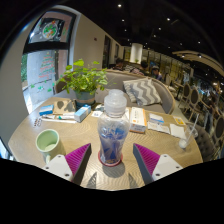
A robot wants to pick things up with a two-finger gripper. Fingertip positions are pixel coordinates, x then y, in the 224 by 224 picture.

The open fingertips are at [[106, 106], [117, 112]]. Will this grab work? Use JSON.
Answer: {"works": false, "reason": "too_narrow"}

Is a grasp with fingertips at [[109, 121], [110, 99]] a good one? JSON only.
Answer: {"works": true}

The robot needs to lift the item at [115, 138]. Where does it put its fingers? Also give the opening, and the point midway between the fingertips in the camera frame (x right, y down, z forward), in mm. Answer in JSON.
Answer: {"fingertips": [[95, 109], [133, 110]], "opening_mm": 69, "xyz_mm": [4, -2, 153]}

